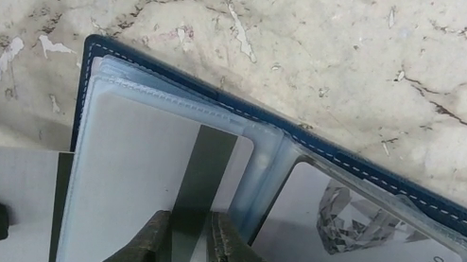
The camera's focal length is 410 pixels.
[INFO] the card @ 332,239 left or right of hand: Right
